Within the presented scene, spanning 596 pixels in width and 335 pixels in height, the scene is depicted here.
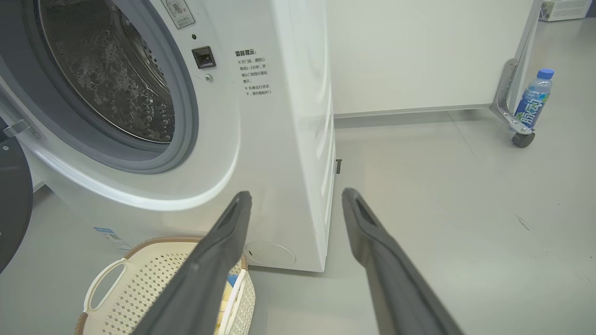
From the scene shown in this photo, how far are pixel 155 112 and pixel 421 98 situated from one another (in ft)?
2.69

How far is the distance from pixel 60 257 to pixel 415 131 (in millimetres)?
1275

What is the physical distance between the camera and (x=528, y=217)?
1.707 feet

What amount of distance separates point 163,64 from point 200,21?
75mm

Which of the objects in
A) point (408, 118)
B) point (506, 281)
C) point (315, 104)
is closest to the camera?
point (315, 104)

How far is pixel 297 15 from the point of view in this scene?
0.830 feet

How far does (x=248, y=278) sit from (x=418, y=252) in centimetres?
37.8

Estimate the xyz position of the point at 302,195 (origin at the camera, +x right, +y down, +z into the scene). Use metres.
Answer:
(0.008, 0.042, 0.337)

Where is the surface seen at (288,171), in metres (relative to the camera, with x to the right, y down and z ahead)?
(-0.012, 0.007, 0.312)

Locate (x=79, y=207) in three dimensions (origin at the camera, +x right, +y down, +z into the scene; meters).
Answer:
(-0.505, 0.094, 0.508)

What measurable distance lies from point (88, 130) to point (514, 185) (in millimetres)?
1001

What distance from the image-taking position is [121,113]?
0.48m

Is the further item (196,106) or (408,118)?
(408,118)

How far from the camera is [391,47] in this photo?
69.5 centimetres

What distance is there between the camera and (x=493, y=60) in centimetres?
68.0

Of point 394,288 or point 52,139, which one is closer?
point 394,288

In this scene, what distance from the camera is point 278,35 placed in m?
0.21

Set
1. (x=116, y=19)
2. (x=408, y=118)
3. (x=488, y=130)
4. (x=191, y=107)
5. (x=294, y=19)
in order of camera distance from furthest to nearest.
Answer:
(x=408, y=118) → (x=488, y=130) → (x=116, y=19) → (x=191, y=107) → (x=294, y=19)

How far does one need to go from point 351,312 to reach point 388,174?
0.42 m

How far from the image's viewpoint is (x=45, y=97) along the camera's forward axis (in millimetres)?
367

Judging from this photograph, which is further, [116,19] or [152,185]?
[116,19]

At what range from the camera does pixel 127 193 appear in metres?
0.46

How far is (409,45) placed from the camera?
0.68 metres
